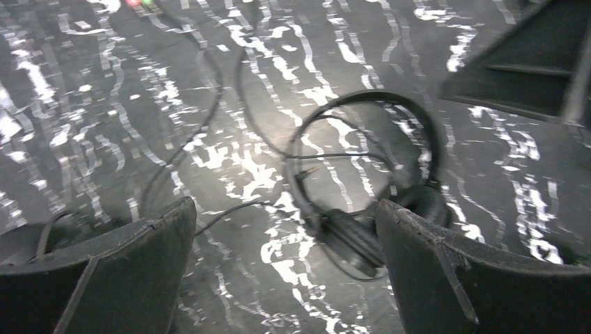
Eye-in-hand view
| the all-black headphones left-right relation to gripper | right |
| fingertips to the all-black headphones along approach axis | 4.7 cm |
| the ear cup seen at (419, 198) camera distance | 28.3 cm |
